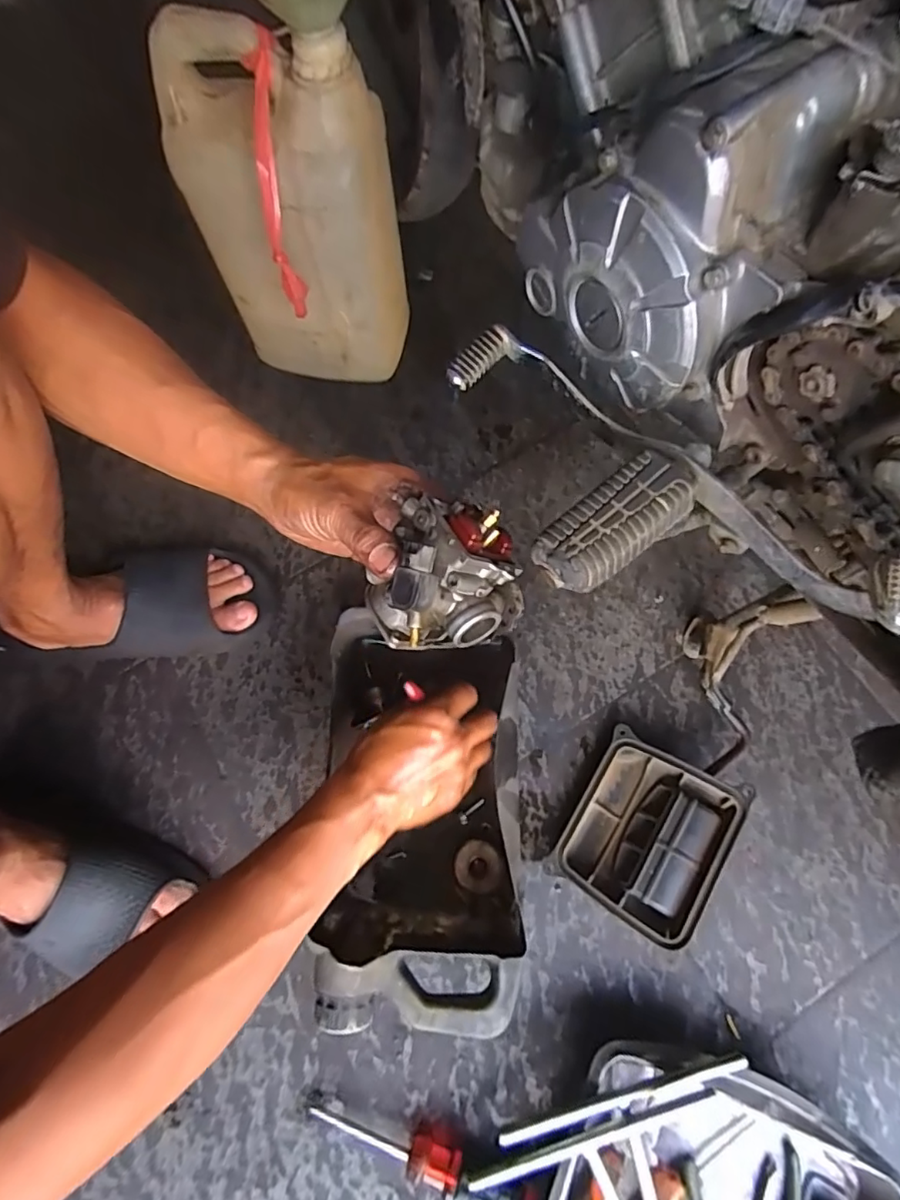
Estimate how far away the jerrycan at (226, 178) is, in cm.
55.9
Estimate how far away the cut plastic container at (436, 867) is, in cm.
49.8
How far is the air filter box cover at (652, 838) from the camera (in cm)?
50.7
